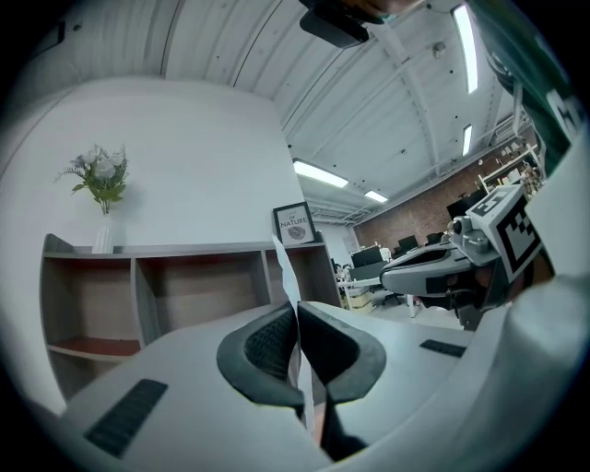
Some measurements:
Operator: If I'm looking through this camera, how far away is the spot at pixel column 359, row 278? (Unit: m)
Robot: Around 2.437 m.
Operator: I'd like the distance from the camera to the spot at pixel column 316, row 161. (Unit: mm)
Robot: About 2204 mm from the camera.
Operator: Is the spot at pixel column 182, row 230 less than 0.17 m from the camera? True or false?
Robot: False
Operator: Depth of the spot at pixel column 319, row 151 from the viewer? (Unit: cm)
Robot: It's 199.8 cm away.
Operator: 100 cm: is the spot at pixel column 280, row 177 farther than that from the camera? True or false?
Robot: False
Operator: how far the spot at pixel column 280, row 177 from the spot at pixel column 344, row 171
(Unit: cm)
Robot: Just about 236.7 cm.
